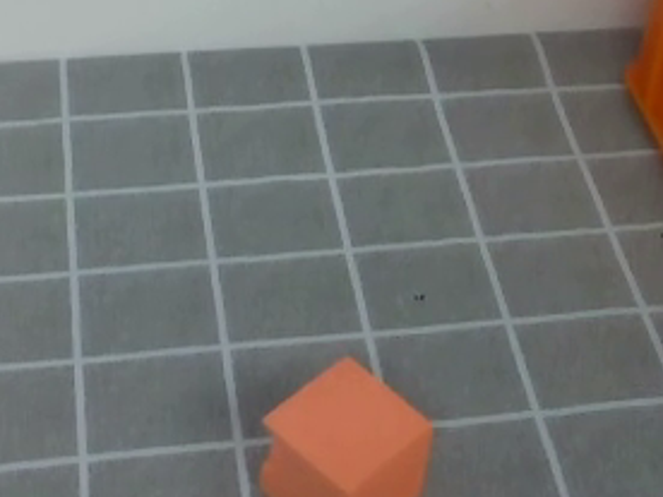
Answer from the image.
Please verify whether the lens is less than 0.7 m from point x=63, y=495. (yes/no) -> yes
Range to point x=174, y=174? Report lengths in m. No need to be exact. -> 0.56 m
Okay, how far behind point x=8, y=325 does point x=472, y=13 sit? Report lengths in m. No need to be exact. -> 0.12 m
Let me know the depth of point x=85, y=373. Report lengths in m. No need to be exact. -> 0.49 m
